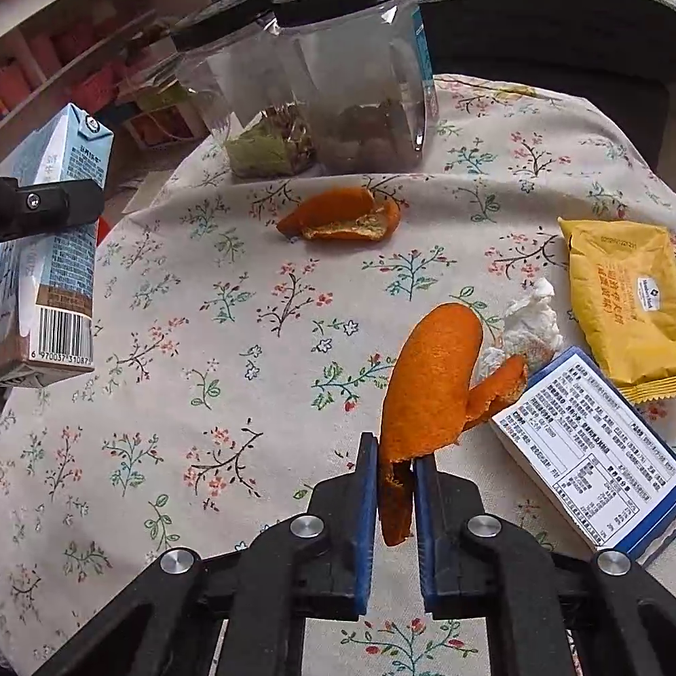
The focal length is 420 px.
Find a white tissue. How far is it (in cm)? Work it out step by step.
Location: (531, 330)
Endpoints: (503, 324), (544, 365)
Span in the image = √((544 − 503)² + (365 − 324)²) = 58 px
Real span ≈ 2.6 cm
Depth = focal length × real span ÷ span in the image = 420 × 2.6 ÷ 58 = 18.8 cm
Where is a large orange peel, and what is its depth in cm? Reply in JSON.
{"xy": [429, 404], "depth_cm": 10.5}
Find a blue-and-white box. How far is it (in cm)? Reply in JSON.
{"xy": [580, 440], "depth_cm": 16.3}
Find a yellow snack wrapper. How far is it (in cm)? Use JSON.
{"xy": [629, 294], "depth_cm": 20.3}
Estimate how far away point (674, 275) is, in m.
0.196
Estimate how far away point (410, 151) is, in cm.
29.4
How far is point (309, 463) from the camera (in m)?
0.198
